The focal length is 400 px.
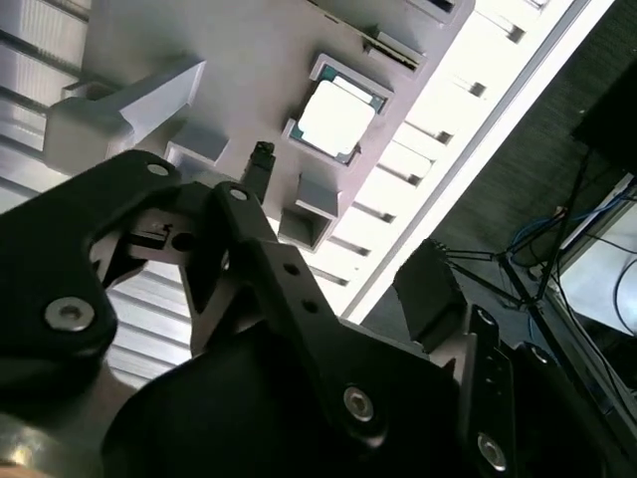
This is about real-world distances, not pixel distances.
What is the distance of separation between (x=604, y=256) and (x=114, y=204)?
1437 millimetres

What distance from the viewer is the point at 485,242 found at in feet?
4.41

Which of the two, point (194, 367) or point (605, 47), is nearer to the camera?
point (194, 367)

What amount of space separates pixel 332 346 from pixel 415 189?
0.27m

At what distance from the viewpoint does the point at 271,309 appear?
0.263ft

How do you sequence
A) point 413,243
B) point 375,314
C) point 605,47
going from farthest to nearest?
point 375,314 → point 605,47 → point 413,243

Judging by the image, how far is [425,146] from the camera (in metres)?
0.30

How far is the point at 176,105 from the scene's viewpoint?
252 millimetres

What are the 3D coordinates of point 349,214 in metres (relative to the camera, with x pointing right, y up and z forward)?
(0.028, 0.019, 0.338)

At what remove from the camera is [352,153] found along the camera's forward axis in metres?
0.29

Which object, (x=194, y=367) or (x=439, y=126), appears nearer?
(x=194, y=367)

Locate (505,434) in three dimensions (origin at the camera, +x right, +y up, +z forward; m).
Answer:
(0.034, -0.036, 0.071)

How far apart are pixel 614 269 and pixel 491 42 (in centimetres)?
127.4

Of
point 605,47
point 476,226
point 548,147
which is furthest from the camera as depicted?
point 476,226

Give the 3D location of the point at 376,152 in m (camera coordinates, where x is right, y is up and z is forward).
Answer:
(0.045, 0.064, 0.299)

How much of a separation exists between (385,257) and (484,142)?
12.7 centimetres

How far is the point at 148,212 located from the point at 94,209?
16mm

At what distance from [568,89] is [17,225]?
4.259ft

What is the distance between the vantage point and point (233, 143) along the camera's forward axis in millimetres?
299

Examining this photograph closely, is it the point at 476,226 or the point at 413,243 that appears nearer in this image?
the point at 413,243

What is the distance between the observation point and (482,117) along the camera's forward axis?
0.948ft

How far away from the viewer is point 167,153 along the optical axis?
0.26 m

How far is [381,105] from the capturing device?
26.9 cm
